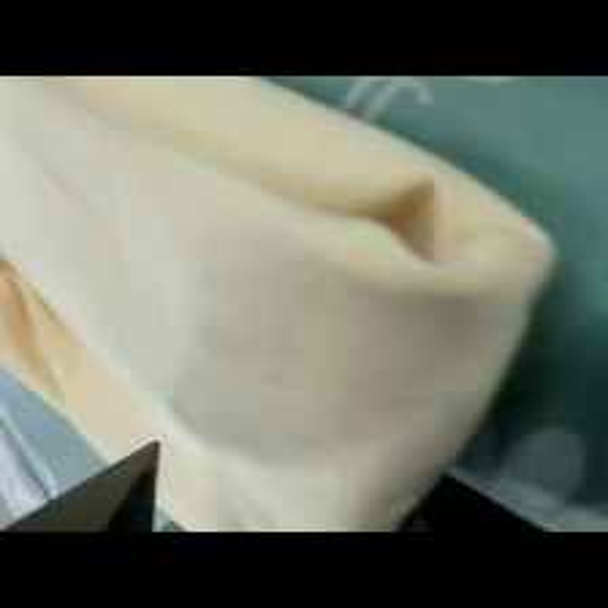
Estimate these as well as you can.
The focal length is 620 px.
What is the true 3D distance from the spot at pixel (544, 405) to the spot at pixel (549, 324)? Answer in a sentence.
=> The distance from the spot at pixel (544, 405) to the spot at pixel (549, 324) is 18 millimetres.
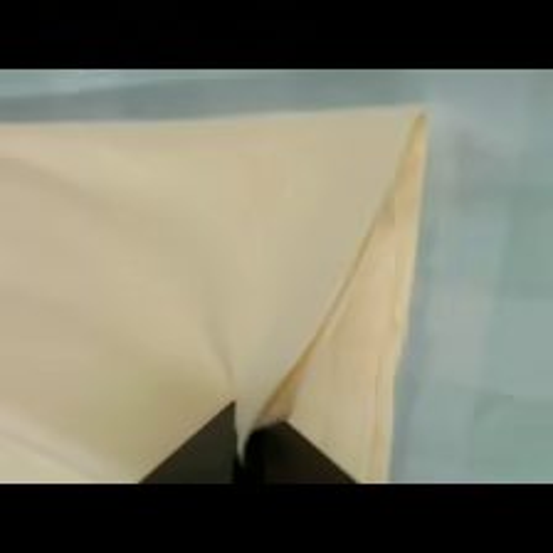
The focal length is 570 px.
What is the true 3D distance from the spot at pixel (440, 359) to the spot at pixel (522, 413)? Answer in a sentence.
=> The distance from the spot at pixel (440, 359) to the spot at pixel (522, 413) is 36 millimetres.
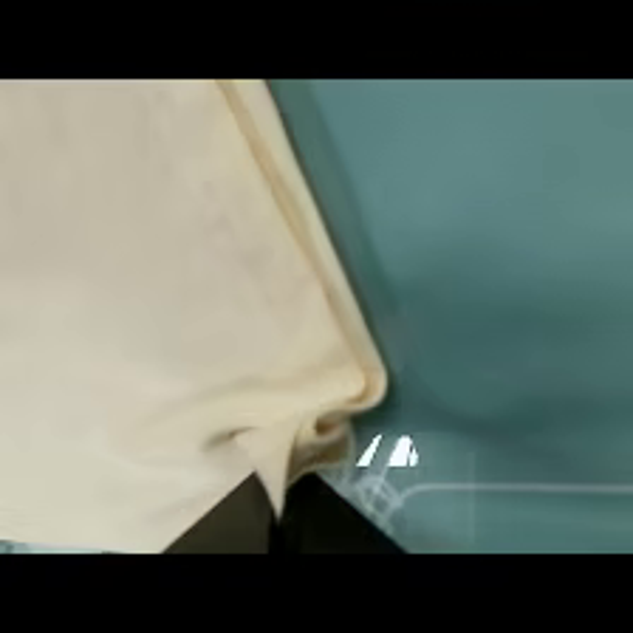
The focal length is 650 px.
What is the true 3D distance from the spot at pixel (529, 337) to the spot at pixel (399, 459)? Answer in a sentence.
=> The distance from the spot at pixel (529, 337) to the spot at pixel (399, 459) is 52 millimetres.
